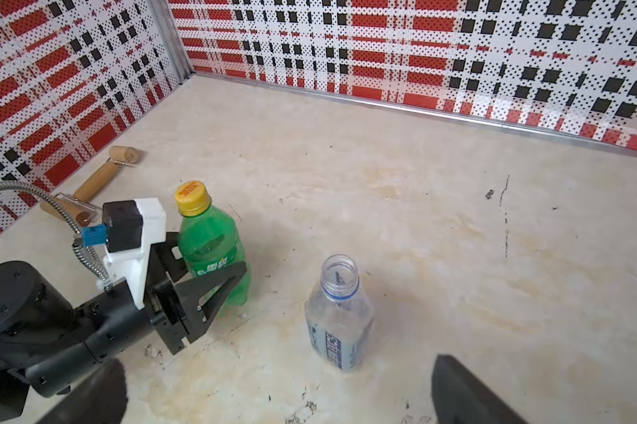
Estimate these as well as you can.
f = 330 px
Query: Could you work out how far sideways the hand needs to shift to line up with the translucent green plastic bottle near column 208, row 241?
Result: left 3.2 inches
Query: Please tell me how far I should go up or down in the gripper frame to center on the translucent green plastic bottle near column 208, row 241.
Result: down 4.6 inches
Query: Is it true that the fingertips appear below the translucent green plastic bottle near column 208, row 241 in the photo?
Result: yes
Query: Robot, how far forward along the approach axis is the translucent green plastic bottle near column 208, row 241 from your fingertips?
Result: 9.4 inches
